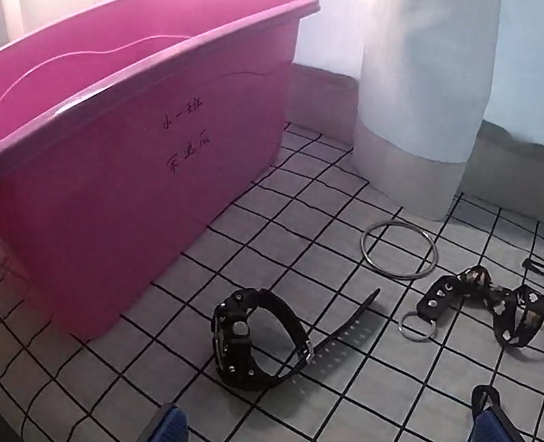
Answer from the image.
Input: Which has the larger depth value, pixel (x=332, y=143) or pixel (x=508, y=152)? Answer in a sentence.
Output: Depth comparison of pixel (x=332, y=143) and pixel (x=508, y=152): the farther is pixel (x=332, y=143).
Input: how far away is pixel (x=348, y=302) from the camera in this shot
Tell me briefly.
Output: Pixel (x=348, y=302) is at a depth of 32.9 cm.
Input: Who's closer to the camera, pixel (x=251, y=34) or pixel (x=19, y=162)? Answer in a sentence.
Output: When pixel (x=251, y=34) and pixel (x=19, y=162) are compared by distance to the camera, the closer is pixel (x=19, y=162).
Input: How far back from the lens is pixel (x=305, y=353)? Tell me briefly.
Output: Pixel (x=305, y=353) appears at a camera distance of 27.4 cm.
